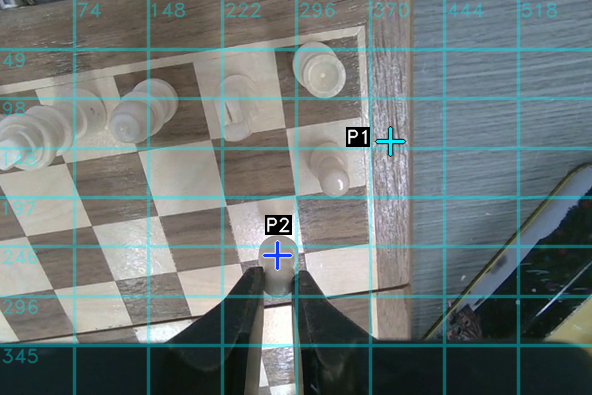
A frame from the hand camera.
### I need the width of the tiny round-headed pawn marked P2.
approximately 1.4 cm

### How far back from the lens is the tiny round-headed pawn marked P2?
approximately 15.3 cm

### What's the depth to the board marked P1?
approximately 16.7 cm

